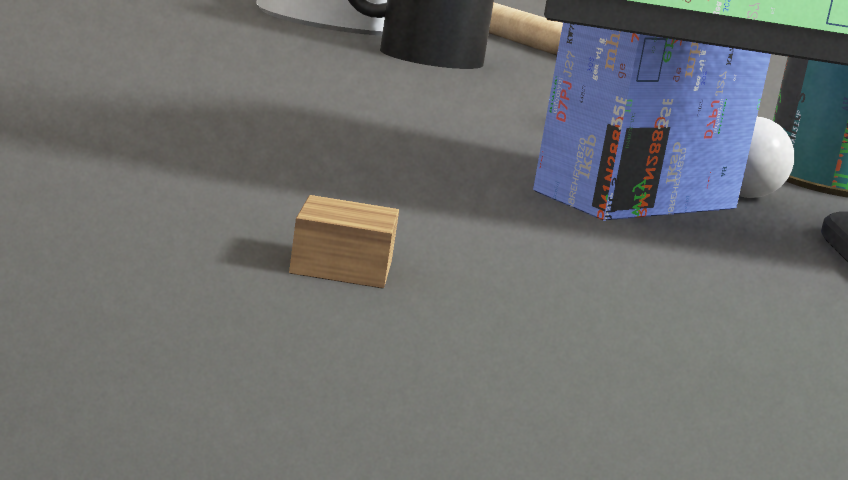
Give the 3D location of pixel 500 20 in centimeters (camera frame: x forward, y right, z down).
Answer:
(105.7, 6.2, -17.7)

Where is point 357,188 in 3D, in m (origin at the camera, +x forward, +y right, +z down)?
(0.552, -0.028, -0.022)

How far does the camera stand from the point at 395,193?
55.4cm

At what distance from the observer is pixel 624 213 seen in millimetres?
568

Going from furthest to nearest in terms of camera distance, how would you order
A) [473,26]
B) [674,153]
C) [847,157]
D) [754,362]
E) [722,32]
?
[473,26], [847,157], [674,153], [722,32], [754,362]

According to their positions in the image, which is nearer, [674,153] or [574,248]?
[574,248]

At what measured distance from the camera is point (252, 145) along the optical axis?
1.959ft

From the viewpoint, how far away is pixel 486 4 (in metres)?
0.892

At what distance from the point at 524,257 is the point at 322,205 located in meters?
0.088

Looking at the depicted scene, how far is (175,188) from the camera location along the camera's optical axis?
20.14 inches

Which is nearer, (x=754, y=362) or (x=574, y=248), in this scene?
(x=754, y=362)

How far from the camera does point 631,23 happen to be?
49.6 cm

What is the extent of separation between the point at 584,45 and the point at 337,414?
0.275 m

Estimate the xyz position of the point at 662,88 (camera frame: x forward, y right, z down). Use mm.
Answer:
(557, 101, -64)

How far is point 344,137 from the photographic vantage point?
641mm

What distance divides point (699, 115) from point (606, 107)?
1.99 inches

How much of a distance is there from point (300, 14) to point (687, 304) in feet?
1.884

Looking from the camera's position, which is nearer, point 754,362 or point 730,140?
point 754,362

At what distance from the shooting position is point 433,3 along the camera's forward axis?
875mm

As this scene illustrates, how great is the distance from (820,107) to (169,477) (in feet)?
1.564

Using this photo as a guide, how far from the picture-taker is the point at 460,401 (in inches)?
13.99

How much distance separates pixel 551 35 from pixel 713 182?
429 millimetres

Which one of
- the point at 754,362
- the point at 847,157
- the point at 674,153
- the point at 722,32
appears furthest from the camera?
the point at 847,157
